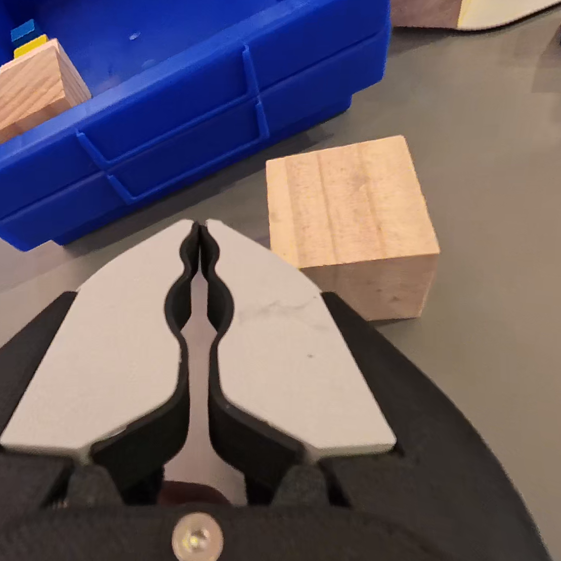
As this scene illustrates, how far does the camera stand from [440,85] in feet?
0.772

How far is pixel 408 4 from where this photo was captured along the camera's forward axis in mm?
244

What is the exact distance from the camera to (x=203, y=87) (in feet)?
0.538

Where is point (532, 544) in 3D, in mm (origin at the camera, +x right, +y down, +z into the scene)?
(31, 33, 62)

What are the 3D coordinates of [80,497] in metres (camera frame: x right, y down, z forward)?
(-0.028, 0.030, 0.053)

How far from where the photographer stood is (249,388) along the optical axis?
0.242 feet

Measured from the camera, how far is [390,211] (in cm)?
14.1

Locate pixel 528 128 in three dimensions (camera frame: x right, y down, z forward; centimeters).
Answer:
(11.0, -7.2, 21.2)

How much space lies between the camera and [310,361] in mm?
81

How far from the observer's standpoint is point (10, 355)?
0.070 meters

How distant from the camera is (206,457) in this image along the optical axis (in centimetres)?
16.1

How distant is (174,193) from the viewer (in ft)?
0.749
